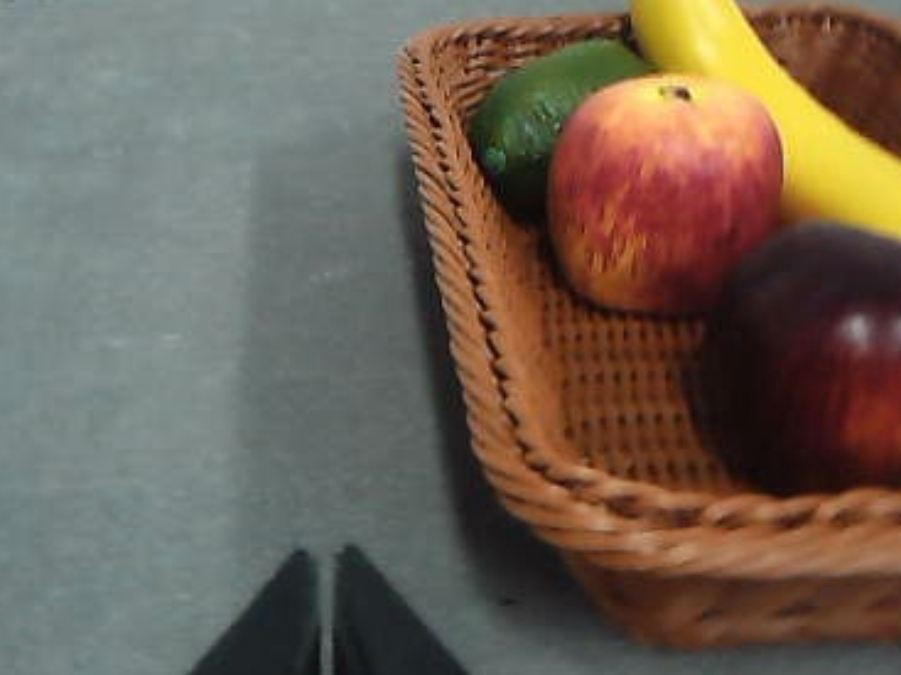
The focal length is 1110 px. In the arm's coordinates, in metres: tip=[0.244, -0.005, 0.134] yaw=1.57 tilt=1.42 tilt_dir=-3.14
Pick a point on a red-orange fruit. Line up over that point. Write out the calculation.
Red-orange fruit: at (666, 192)
Where the gripper would land: below the picture
Gap right in the picture: about 0.094 m
Gap up in the picture: about 0.201 m
Picture right, in the arm's axes = (cos(yaw), sin(yaw)) = (cos(1.57), sin(1.57)) = (0.001, 1.000)
Picture up, in the arm's axes = (-sin(yaw), cos(yaw)) = (-1.000, 0.001)
Move = gap right * picture right + gap up * picture up = 0.094 * (0.001, 1.000) + 0.201 * (-1.000, 0.001) = (-0.201, 0.094) m
New position = tip + move = (0.244, -0.005) + (-0.201, 0.094) = (0.043, 0.089) m
Length of the move = sqrt((-0.201)^2 + 0.094^2) = 0.222 m
Lined up already (within 0.02 m)? 0.222 >= 0.02, so no
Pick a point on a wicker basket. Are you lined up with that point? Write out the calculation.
Wicker basket: at (605, 509)
Where the gripper would land: below the picture
Gap right in the picture: about 0.049 m
Gap up in the picture: about 0.074 m
Picture right, in the arm's axes = (cos(yaw), sin(yaw)) = (cos(1.57), sin(1.57)) = (0.001, 1.000)
Picture up, in the arm's axes = (-sin(yaw), cos(yaw)) = (-1.000, 0.001)
Move = gap right * picture right + gap up * picture up = 0.049 * (0.001, 1.000) + 0.074 * (-1.000, 0.001) = (-0.074, 0.049) m
New position = tip + move = (0.244, -0.005) + (-0.074, 0.049) = (0.170, 0.044) m
Length of the move = sqrt((-0.074)^2 + 0.049^2) = 0.089 m
Lined up (within 0.02 m)? 0.089 >= 0.02, so no
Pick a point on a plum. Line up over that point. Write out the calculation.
Plum: at (831, 357)
Where the gripper would land: below the picture
Gap right in the picture: about 0.111 m
Gap up in the picture: about 0.124 m
Picture right, in the arm's axes = (cos(yaw), sin(yaw)) = (cos(1.57), sin(1.57)) = (0.001, 1.000)
Picture up, in the arm's axes = (-sin(yaw), cos(yaw)) = (-1.000, 0.001)
Move = gap right * picture right + gap up * picture up = 0.111 * (0.001, 1.000) + 0.124 * (-1.000, 0.001) = (-0.124, 0.111) m
New position = tip + move = (0.244, -0.005) + (-0.124, 0.111) = (0.120, 0.106) m
Length of the move = sqrt((-0.124)^2 + 0.111^2) = 0.166 m
Lined up already (within 0.02 m)? 0.166 >= 0.02, so no
